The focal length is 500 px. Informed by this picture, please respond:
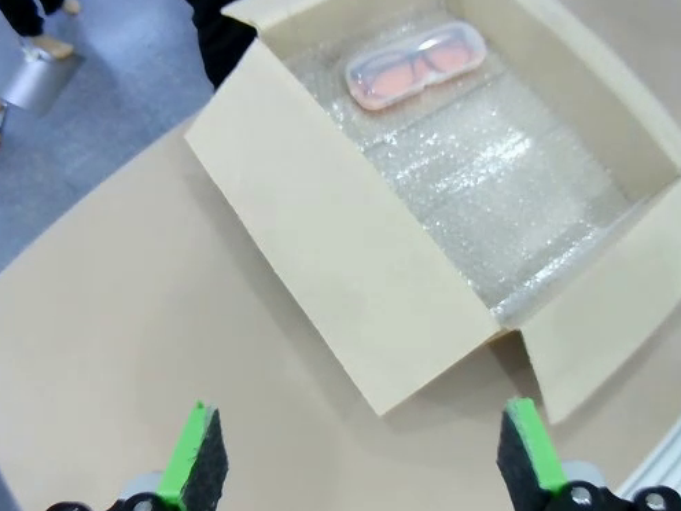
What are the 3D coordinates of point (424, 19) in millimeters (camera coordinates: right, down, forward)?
(101, -284, 549)

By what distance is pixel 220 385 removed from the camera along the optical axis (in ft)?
1.45

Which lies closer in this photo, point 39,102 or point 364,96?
point 364,96

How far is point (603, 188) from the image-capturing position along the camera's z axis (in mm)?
492

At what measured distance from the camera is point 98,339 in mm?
455

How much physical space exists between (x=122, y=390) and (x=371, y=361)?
24.4cm

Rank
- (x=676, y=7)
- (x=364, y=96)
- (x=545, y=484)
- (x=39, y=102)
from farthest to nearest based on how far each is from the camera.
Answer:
1. (x=39, y=102)
2. (x=676, y=7)
3. (x=364, y=96)
4. (x=545, y=484)

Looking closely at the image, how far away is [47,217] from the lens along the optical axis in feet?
4.77

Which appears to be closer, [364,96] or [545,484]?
[545,484]

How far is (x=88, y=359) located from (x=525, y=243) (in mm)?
452

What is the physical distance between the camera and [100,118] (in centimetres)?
156.4

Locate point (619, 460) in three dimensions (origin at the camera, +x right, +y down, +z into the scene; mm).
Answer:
(277, 200, 409)

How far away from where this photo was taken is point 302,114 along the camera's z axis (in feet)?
1.39

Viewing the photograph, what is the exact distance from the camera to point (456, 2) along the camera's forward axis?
1.777 ft

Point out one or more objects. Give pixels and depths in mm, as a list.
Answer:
- pink case (412, 65): 514 mm

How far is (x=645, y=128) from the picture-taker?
41.6cm

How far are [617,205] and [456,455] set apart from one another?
1.036ft

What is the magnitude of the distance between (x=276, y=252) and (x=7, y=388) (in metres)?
0.33
